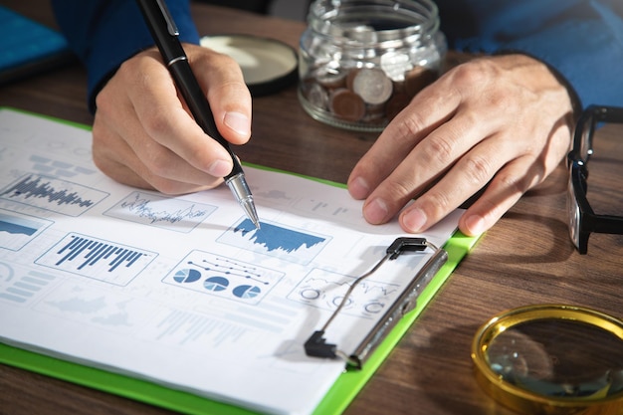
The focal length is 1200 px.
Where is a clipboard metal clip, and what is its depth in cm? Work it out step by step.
Location: (390, 314)
Edges: (329, 357), (435, 246)
Span in pixels = sqrt((435 - 329)^2 + (357 - 246)^2) = 153 px
Physical span: about 9.5 cm
Depth = focal length * physical span / span in pixels = 1200 * 9.5 / 153 = 74.5 cm
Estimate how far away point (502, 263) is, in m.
0.820
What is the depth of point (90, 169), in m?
0.937
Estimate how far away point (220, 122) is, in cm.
86.7
